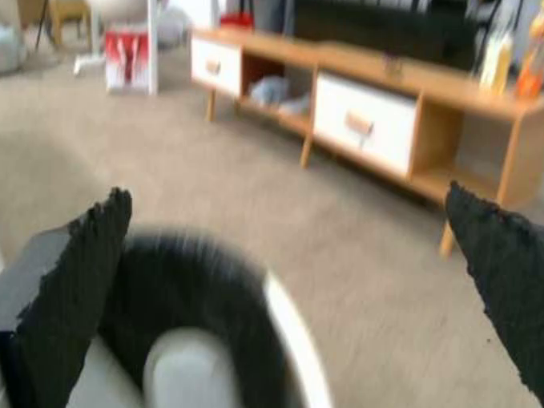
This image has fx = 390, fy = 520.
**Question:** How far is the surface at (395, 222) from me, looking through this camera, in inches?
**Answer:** 56.5 in

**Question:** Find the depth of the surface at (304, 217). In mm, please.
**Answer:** 1434 mm

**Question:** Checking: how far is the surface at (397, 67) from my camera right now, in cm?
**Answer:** 146.7 cm

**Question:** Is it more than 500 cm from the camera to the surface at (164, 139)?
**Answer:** no

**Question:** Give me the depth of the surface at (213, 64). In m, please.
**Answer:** 2.096 m

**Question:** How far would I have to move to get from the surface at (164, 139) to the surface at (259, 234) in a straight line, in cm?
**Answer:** 90.2 cm

